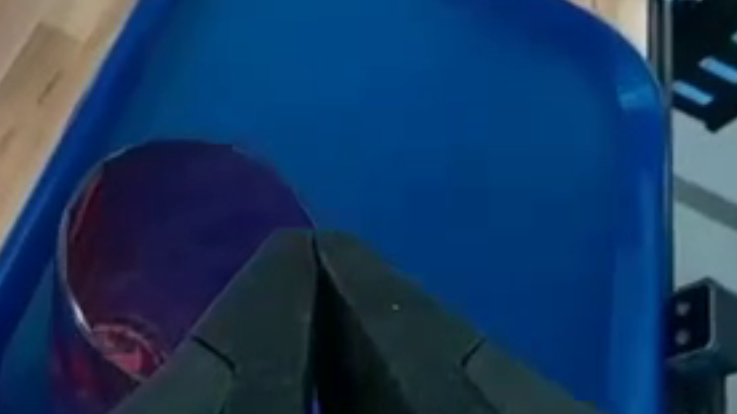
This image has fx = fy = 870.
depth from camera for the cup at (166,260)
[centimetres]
Estimated at 33.8cm.

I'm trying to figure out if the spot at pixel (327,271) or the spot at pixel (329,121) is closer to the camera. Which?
The spot at pixel (327,271), I think.

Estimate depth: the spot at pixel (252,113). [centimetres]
About 51.1cm from the camera.

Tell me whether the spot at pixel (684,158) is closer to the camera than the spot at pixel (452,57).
No

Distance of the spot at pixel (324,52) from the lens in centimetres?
About 55.7cm.

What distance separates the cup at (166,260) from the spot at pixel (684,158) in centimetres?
~204.3cm

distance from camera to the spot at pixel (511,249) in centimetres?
Maybe 55.3cm.

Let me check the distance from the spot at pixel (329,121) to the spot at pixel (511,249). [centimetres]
Roughly 13.6cm in a straight line.

